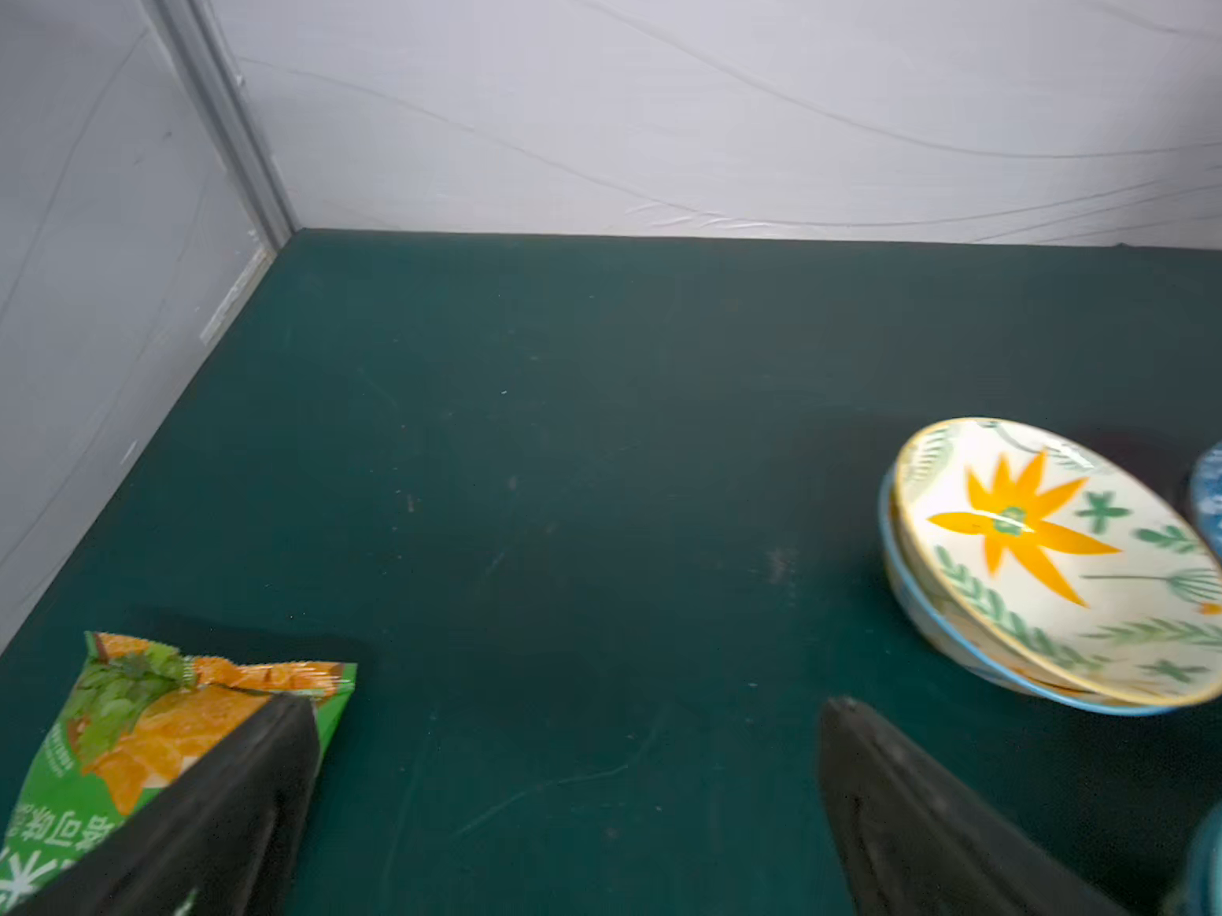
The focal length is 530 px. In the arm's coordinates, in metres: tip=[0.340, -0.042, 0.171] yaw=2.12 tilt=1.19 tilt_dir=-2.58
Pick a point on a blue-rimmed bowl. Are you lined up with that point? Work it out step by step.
Blue-rimmed bowl: pixel (944, 626)
Going straight down, the gripper lands at: (580, 837)
Offset right in the picture ~ 0.146 m
Offset up in the picture ~ 0.058 m
Picture right, in the arm's axes = (cos(yaw), sin(yaw)) = (cos(2.12), sin(2.12)) = (-0.522, 0.853)
Picture up, in the arm's axes = (-sin(yaw), cos(yaw)) = (-0.853, -0.522)
Move = offset right * picture right + offset up * picture up = 0.146 * (-0.522, 0.853) + 0.058 * (-0.853, -0.522) = (-0.126, 0.094) m
Goal = tip + move = (0.340, -0.042) + (-0.126, 0.094) = (0.214, 0.052) m
Length of the move = sqrt((-0.126)**2 + 0.094**2) = 0.157 m
Lined up (within 0.02 m)? 0.157 >= 0.02, so no
